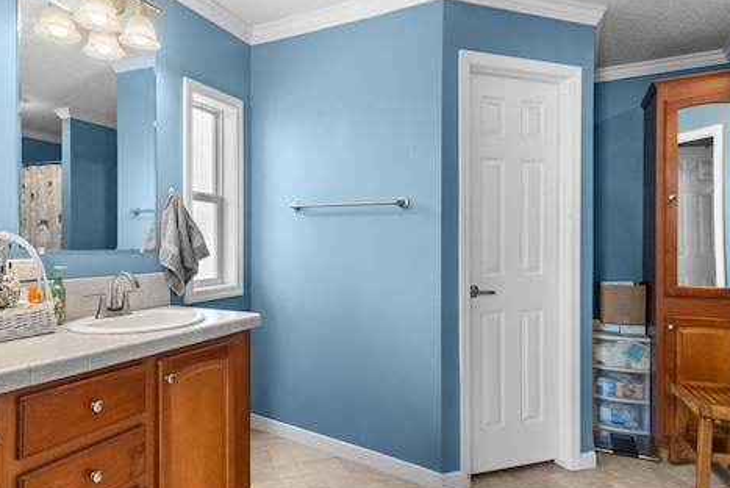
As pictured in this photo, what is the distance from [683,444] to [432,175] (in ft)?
6.49

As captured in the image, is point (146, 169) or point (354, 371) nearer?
point (146, 169)

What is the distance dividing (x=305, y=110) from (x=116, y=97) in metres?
1.05

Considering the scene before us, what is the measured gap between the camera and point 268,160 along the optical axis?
288 cm

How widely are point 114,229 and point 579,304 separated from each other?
7.58ft

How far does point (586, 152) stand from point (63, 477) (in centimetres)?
268

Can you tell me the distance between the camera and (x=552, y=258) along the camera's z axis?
2673mm

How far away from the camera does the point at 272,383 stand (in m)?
2.89

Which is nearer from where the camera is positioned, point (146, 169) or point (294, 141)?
point (146, 169)

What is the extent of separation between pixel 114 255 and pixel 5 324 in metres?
0.72

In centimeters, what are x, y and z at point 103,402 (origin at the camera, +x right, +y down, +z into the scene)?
(-71, 43, 123)

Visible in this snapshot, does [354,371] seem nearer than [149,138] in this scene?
No

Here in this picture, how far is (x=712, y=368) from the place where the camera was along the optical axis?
2.84 metres

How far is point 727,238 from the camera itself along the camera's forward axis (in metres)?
2.82

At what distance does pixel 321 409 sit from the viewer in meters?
2.71

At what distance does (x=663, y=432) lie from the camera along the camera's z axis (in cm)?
296

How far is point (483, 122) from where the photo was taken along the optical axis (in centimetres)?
254

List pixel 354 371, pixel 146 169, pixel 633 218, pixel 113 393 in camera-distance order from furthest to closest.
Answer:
pixel 633 218
pixel 354 371
pixel 146 169
pixel 113 393

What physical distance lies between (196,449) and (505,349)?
5.38 ft

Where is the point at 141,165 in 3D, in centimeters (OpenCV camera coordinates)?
(-102, -36, 212)

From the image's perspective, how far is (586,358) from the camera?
2.69 metres

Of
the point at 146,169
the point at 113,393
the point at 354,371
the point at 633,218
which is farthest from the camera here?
the point at 633,218

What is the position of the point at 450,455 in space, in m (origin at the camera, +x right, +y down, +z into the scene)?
(0.41, 1.03, 2.36)
